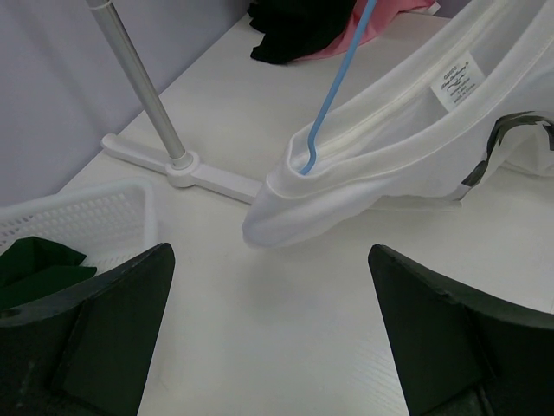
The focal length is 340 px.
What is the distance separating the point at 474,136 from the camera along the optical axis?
0.773ft

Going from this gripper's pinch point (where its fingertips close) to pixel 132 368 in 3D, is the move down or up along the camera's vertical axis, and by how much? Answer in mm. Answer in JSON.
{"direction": "down", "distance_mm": 31}

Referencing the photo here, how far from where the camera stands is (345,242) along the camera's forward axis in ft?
1.408

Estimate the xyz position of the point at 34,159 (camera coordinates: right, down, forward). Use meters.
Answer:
(-0.394, -0.083, 0.538)

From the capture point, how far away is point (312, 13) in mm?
592

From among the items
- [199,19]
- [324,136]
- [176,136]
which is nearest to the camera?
[324,136]

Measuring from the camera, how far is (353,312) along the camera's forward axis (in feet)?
1.250

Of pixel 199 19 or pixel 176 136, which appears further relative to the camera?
pixel 199 19

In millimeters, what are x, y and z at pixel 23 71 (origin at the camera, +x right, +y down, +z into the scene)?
(-367, -202, 482)

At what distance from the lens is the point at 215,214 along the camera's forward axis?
49.2 cm

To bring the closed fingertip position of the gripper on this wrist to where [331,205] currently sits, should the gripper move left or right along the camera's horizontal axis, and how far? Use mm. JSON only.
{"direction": "right", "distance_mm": 36}

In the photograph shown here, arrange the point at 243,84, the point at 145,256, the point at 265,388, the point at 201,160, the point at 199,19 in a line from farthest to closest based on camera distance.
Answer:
1. the point at 199,19
2. the point at 243,84
3. the point at 201,160
4. the point at 265,388
5. the point at 145,256

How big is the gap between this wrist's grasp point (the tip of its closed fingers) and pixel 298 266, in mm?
281

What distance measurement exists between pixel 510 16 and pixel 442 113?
65 millimetres

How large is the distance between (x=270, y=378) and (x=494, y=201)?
34.4 cm

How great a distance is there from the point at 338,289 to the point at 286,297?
0.064 m

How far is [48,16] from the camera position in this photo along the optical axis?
0.482m

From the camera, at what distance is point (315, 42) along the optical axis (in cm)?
60.9

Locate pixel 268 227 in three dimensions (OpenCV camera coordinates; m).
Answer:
(-0.006, 0.011, 0.229)

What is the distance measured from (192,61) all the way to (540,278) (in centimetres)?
71.5

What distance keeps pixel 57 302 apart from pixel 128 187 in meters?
0.362

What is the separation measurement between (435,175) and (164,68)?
1.978 feet

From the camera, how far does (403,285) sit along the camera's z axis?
0.114 metres

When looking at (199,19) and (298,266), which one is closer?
(298,266)

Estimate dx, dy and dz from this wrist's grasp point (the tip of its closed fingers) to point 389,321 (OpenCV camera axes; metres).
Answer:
(0.044, 0.023, -0.020)

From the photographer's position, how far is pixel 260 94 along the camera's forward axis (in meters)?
0.619
